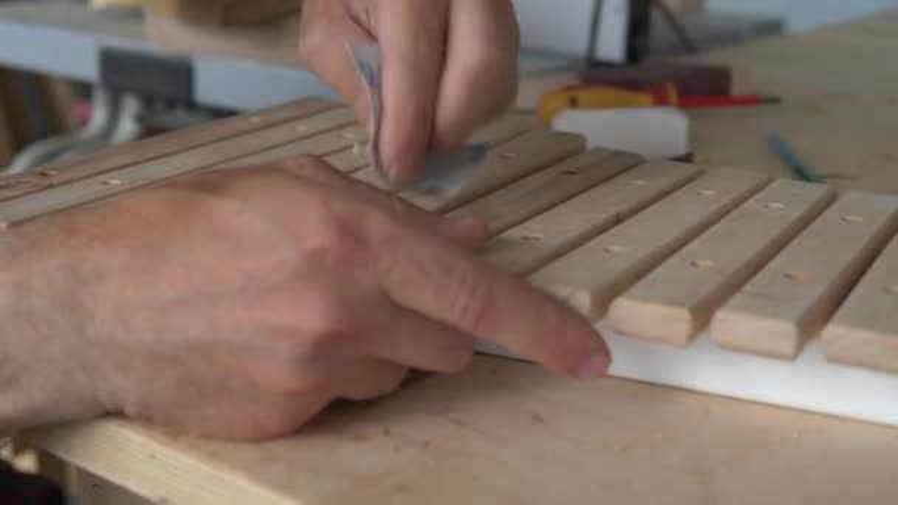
Give me the longest visible dimension of the screwdriver with yellow handle near (631, 101). [mm] No need to be exact. Spell it out.
Answer: one hundred sixty-two millimetres
distance from camera to the screwdriver with yellow handle near (631, 101)? [mm] No need to be exact. Spell it out.
Answer: one thousand one hundred twenty-seven millimetres
distance camera the light wood plank near (643, 241)
[mm] No need to be exact. Spell it out.
Answer: eight hundred four millimetres
